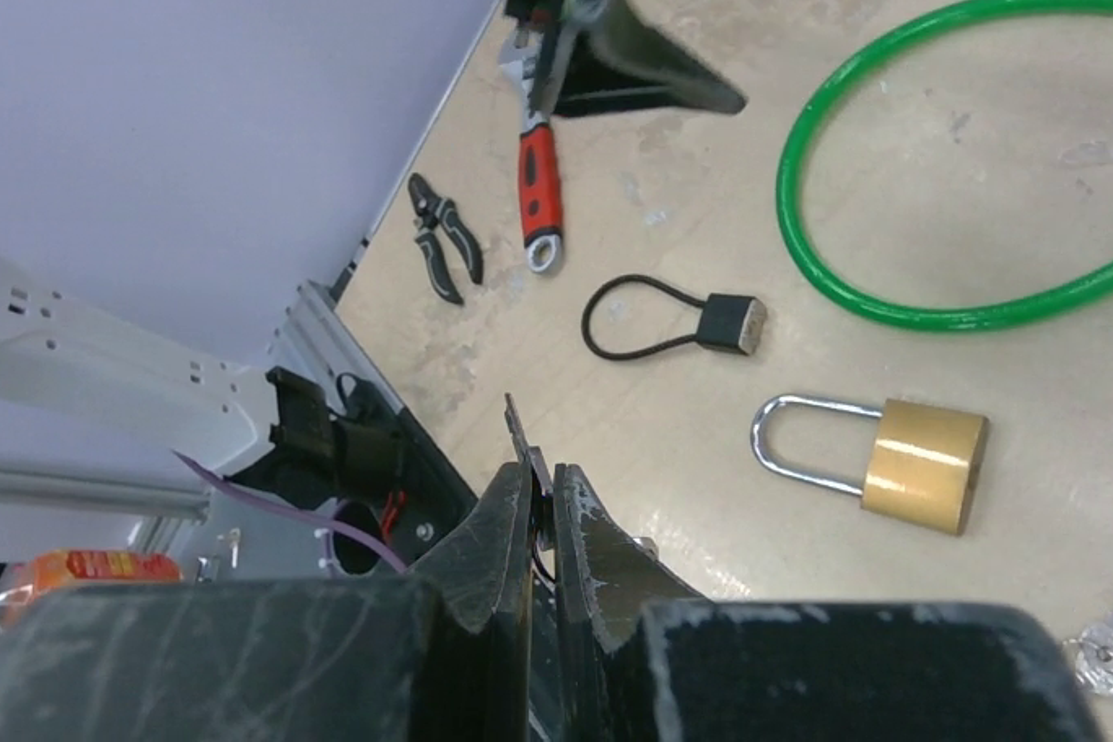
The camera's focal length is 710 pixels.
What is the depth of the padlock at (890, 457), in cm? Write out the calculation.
True size ≈ 11.6 cm
Edges: (751, 425), (975, 477)
Size in the image = √((975 − 751)² + (477 − 425)²) = 230 px
Distance = focal length × true size ÷ size in the image = 710 × 11.6 ÷ 230 = 35.8 cm
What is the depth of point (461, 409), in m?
0.584
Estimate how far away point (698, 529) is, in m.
0.418
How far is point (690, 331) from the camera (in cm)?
45.4
